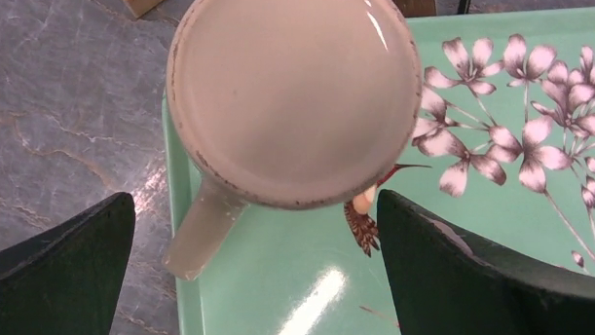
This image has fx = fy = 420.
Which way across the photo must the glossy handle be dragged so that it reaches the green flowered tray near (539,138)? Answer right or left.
Right

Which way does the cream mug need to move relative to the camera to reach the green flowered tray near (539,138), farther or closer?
Farther

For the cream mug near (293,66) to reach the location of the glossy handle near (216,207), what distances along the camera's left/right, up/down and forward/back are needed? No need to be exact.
Left 3 centimetres, down 5 centimetres, forward 5 centimetres

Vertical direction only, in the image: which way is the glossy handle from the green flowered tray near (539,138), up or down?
Down

